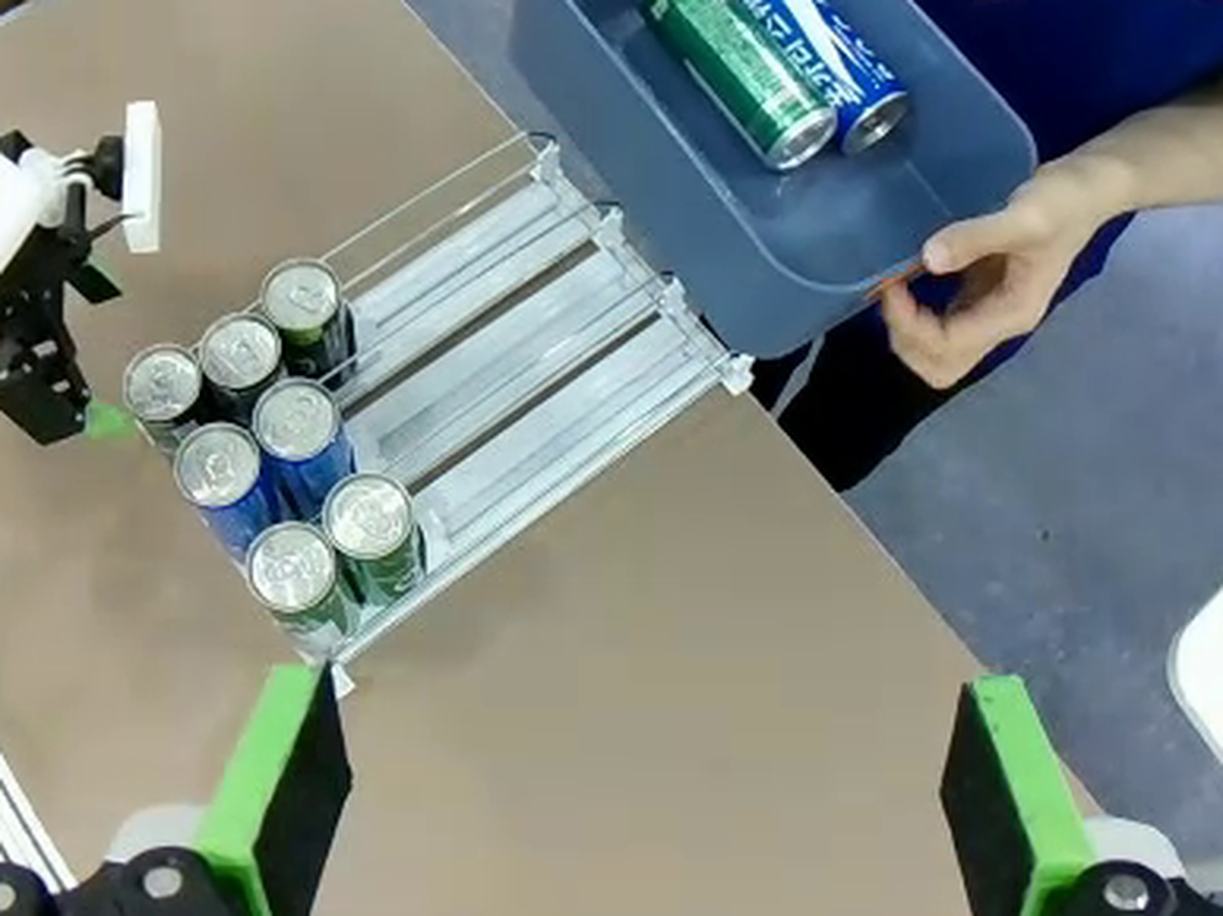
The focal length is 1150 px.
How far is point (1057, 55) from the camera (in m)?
0.696
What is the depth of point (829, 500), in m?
0.793
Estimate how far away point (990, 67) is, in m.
0.748
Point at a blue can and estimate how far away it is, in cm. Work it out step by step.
Pixel: (301, 434)
Endpoints: (267, 463), (342, 431)
Size in pixels = √((342 - 267)² + (463 - 431)²) = 82 px
Actual size ≈ 5.0 cm
Depth = focal length · actual size / size in pixels = 1150 · 5.0 / 82 = 70.1 cm
